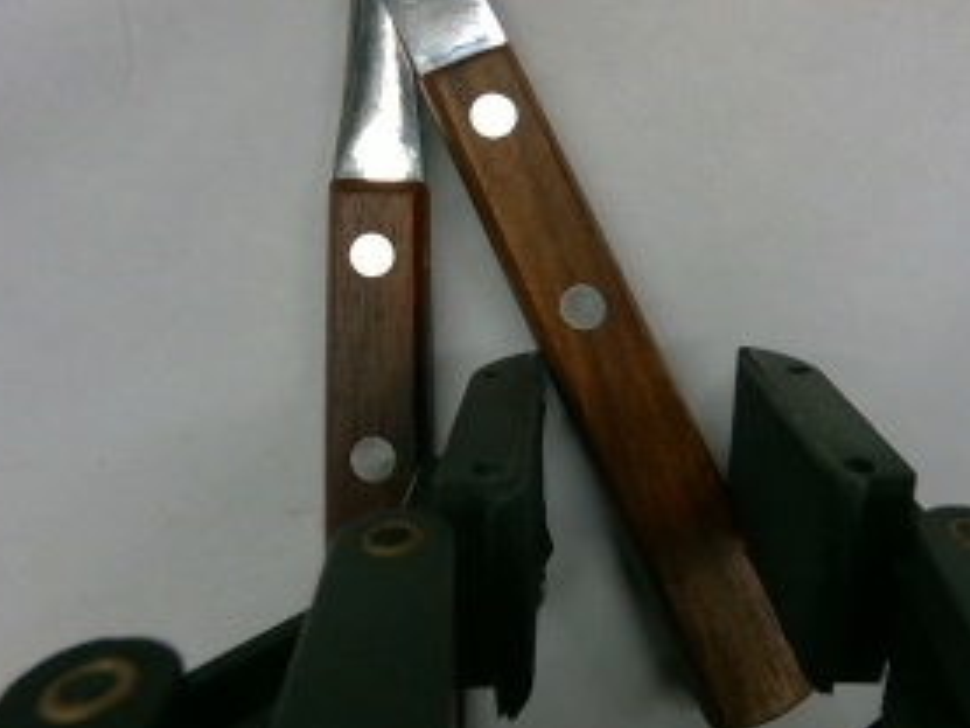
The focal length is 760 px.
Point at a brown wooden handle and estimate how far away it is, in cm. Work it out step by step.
Position in the image: (579, 309)
Endpoints: (468, 60), (769, 719)
Size in the image = sqrt((769 - 468)^2 + (719 - 60)^2) = 724 px
True size ≈ 8.9 cm
Distance = focal length * true size / size in the image = 760 * 8.9 / 724 = 9.3 cm
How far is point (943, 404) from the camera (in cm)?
11.2
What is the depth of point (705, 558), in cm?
9.2
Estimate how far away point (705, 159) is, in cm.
11.1
